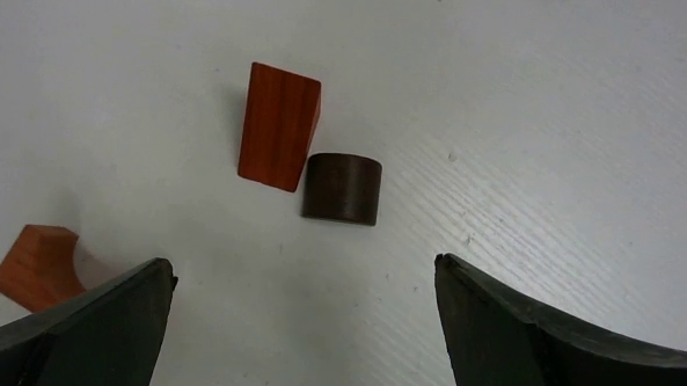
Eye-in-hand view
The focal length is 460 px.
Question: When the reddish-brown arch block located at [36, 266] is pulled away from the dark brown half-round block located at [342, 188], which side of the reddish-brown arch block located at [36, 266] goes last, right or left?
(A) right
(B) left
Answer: (A) right

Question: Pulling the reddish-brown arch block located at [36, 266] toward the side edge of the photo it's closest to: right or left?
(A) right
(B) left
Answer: (B) left

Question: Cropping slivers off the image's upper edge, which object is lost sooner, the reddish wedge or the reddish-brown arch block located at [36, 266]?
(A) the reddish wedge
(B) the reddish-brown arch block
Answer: (A) the reddish wedge

